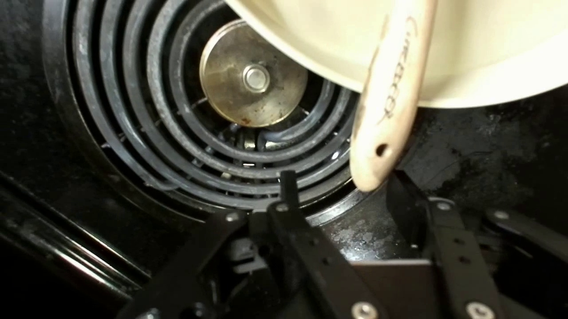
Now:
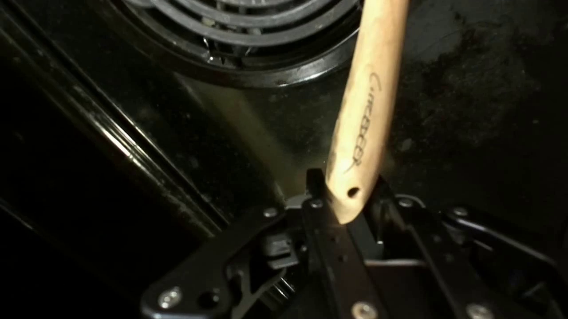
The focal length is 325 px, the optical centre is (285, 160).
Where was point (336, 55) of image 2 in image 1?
[352, 197]
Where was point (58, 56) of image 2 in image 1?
[86, 239]
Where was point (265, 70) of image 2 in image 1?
hidden
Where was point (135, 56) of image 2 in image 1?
[162, 226]
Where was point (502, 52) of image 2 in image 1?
[496, 171]
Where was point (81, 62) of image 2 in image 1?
[108, 239]
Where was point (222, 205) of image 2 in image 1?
out of view
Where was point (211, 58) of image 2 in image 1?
hidden
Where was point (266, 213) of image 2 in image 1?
on the gripper
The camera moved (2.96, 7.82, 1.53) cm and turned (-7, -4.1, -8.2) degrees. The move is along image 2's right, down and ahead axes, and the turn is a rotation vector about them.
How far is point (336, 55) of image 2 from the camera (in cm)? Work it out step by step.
In image 1: (352, 197)
Lens distortion: small
With the camera's turn undone = (352, 197) rotated by (7, 4.1, 8.2) degrees = (373, 168)
Parallax in y = 168 - 55 = 113 px
Pixels from centre = 168 - 160 = 8 px
Depth = (focal length · move down - pixels from centre · move ahead) / parallax = (325 · 7.82 - 8 · 1.53) / 113 = (2541.5 - 12.24) / 113 = 2529.26 / 113 = 22.4 cm
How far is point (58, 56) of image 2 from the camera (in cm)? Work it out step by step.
In image 1: (86, 239)
Lens distortion: small
With the camera's turn undone = (86, 239) rotated by (7, 4.1, 8.2) degrees = (114, 170)
Parallax in y = 170 - 56 = 114 px
Pixels from centre = 170 - 160 = 10 px
Depth = (focal length · move down - pixels from centre · move ahead) / parallax = (325 · 7.82 - 10 · 1.53) / 114 = (2541.5 - 15.3) / 114 = 2526.2 / 114 = 22.2 cm
